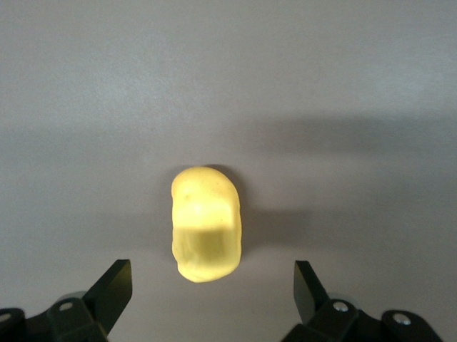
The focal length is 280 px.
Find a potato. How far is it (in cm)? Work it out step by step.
Position in the image: (205, 224)
Edges: (205, 166), (207, 281)
Apparent size = √((207 − 205)² + (281 − 166)²) = 115 px
Physical size ≈ 8.7 cm
Distance = focal length × physical size / apparent size = 280 × 8.7 / 115 = 21.2 cm
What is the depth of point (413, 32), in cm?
20.0
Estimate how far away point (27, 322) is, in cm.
10.3
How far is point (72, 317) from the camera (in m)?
0.099
